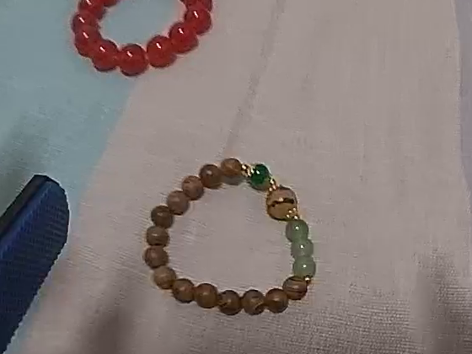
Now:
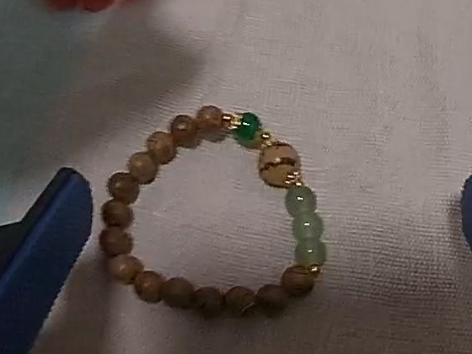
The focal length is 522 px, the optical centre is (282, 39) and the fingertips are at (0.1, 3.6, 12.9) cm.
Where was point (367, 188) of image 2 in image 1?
[347, 223]
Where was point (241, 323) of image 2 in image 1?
[253, 318]
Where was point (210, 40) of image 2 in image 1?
[227, 106]
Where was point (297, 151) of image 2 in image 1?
[295, 194]
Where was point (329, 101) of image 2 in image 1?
[319, 158]
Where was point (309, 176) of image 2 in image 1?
[304, 213]
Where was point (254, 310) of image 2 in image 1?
[262, 308]
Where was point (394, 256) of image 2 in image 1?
[367, 272]
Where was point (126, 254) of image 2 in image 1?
[164, 266]
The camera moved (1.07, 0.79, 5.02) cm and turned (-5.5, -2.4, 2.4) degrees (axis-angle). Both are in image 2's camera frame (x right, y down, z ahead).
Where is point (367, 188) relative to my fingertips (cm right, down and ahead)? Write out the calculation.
Same point in image 1: (347, 223)
Lens distortion: too large to triangulate
Depth by eye: about 13.7 cm
Right of the camera: about 2.3 cm
Down from the camera: about 4.1 cm
Offset = (right, down, depth) - fingertips = (2.3, 4.1, 13.7) - (0.1, 3.6, 12.9) = (2.2, 0.5, 0.8) cm
Between the fingers? maybe
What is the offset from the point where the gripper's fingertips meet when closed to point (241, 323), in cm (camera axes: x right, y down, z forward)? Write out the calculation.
Same point in image 1: (253, 318)
Lens distortion: too large to triangulate
Depth by eye: about 11.6 cm
Right of the camera: about -1.0 cm
Down from the camera: about 7.1 cm
Offset = (right, down, depth) - fingertips = (-1.0, 7.1, 11.6) - (0.1, 3.6, 12.9) = (-1.1, 3.5, -1.3) cm
Between the fingers? no
